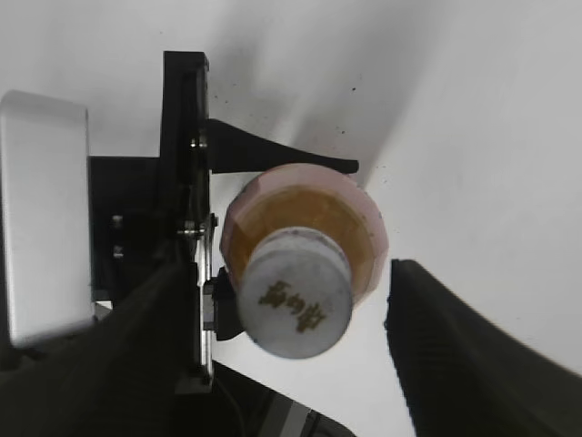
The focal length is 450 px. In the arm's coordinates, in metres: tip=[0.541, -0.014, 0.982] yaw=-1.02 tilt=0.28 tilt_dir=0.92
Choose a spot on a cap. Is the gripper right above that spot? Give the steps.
Cap: pixel (296, 306)
Going straight down, the gripper lands at: (289, 295)
Offset right in the image ≈ 0.003 m
Offset up in the image ≈ 0.005 m (measured parallel to the ground, though from here the point appears below the landing spot)
Image right, in the arm's axes = (cos(yaw), sin(yaw)) = (cos(-1.02), sin(-1.02)) = (0.523, -0.852)
Image up, in the arm's axes = (-sin(yaw), cos(yaw)) = (0.852, 0.523)
Move = offset right · image right + offset up · image up = 0.003 · (0.523, -0.852) + 0.005 · (0.852, 0.523) = (0.006, 0.000) m
New position = tip + move = (0.541, -0.014) + (0.006, 0.000) = (0.547, -0.014) m
Length of the move = √(0.006² + 0.000²) = 0.006 m
Lined up (within 0.02 m)? 0.006 < 0.02, so yes
